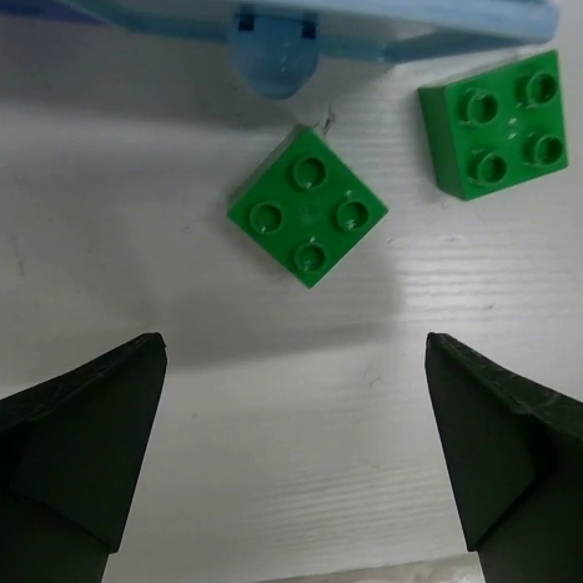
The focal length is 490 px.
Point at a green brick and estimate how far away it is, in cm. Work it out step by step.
Location: (494, 124)
Edges: (484, 74), (515, 183)
Apparent size = √((515 − 484)² + (183 − 74)²) = 113 px
Real size ≈ 3.0 cm
Depth = focal length × real size / apparent size = 490 × 3.0 / 113 = 13.0 cm
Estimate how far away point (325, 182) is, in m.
0.124
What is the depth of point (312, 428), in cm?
17.9
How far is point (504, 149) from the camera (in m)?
0.130
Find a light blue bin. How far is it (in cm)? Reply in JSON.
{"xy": [277, 26], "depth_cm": 9.1}
